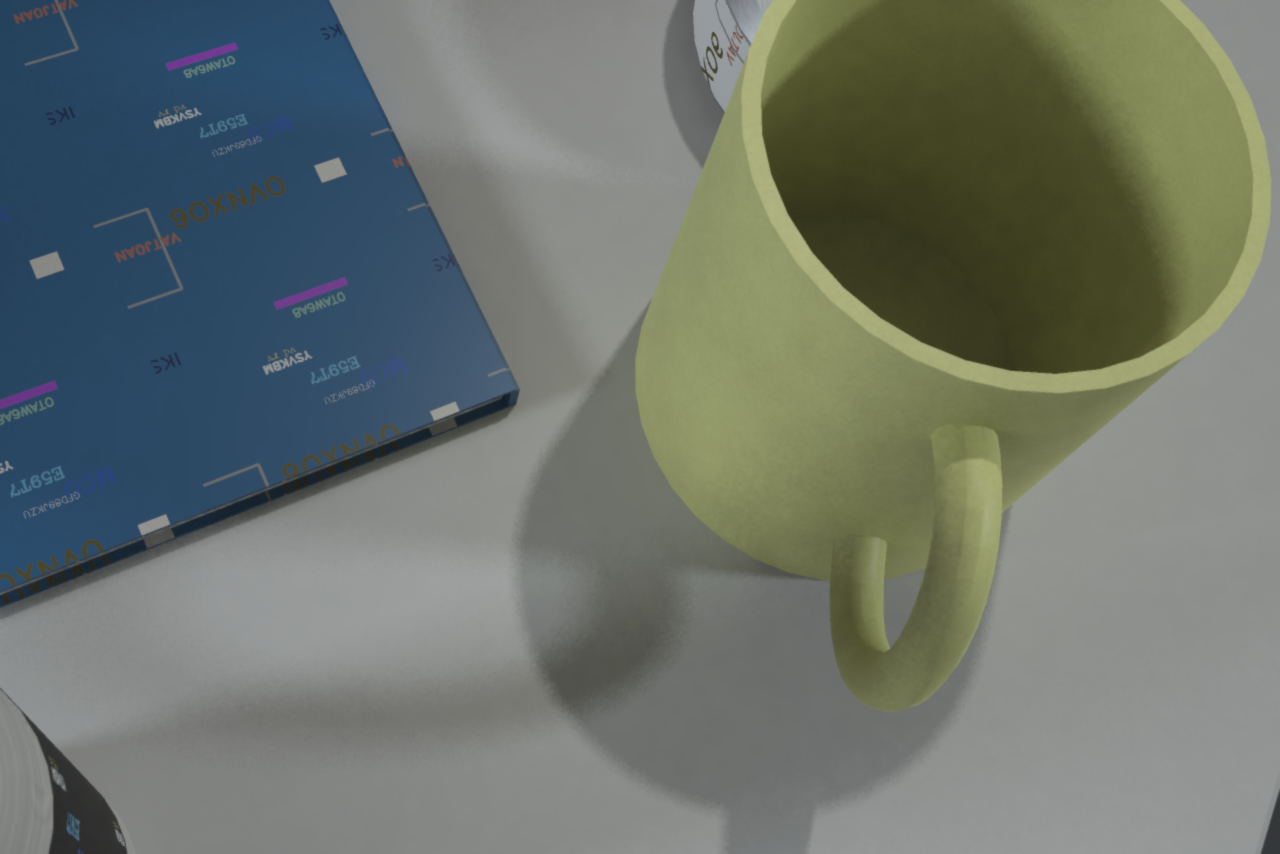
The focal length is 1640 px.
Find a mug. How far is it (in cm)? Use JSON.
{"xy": [963, 241], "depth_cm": 34.7}
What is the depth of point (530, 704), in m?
0.311
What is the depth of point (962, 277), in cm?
35.5
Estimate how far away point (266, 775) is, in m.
0.298
